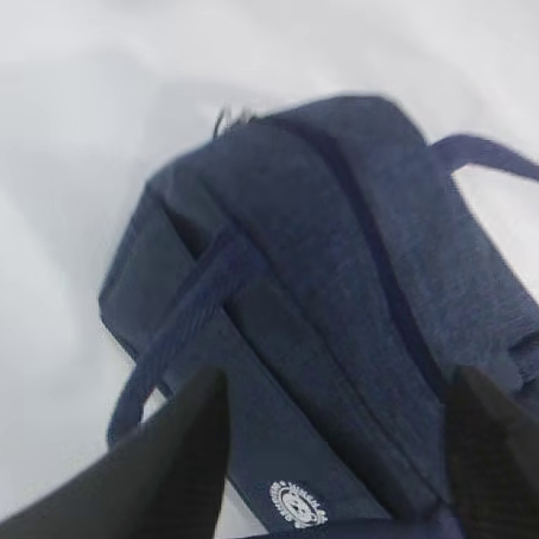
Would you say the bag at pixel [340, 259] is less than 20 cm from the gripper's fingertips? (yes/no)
Yes.

